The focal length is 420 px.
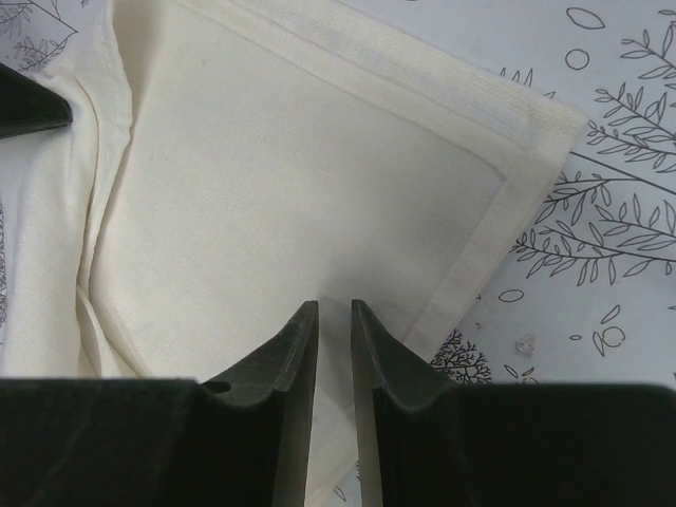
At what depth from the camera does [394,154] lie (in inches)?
5.68

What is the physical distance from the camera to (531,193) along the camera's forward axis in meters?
0.13

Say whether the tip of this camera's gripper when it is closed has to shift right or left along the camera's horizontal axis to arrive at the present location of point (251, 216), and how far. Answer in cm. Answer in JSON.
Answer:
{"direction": "left", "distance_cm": 3.4}

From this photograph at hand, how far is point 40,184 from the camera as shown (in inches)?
7.71

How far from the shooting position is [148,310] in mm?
197

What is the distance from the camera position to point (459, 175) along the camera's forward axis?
0.14 metres

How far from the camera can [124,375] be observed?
0.20 m

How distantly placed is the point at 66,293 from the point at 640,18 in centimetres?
24.5

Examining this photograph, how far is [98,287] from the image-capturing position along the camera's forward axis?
0.679ft

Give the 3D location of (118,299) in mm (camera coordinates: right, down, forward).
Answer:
(-108, 20, 203)

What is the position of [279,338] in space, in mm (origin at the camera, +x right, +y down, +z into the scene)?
(-15, 20, 106)

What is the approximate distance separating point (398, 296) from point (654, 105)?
0.305 ft

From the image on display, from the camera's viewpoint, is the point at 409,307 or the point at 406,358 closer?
the point at 406,358

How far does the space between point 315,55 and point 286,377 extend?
4.81 inches

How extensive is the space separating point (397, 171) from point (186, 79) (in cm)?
10.4

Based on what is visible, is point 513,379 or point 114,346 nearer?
point 513,379

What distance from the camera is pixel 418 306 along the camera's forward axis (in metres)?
0.14

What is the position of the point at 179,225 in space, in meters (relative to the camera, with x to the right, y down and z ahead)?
(-0.071, -0.015, 0.185)

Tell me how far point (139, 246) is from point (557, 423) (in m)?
0.20

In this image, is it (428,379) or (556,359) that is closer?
(428,379)

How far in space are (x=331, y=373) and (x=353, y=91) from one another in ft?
0.34

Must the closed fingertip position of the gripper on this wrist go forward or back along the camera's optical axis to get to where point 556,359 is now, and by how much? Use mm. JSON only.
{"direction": "back", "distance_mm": 21}

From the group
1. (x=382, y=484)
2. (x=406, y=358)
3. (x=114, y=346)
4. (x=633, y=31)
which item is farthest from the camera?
(x=114, y=346)

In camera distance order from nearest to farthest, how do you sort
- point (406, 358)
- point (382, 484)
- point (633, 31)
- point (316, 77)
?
1. point (382, 484)
2. point (406, 358)
3. point (633, 31)
4. point (316, 77)

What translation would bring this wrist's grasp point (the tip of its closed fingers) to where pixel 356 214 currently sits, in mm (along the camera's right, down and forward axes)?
(8, -35, 2)

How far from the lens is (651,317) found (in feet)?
0.39

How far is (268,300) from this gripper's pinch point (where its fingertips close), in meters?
0.03
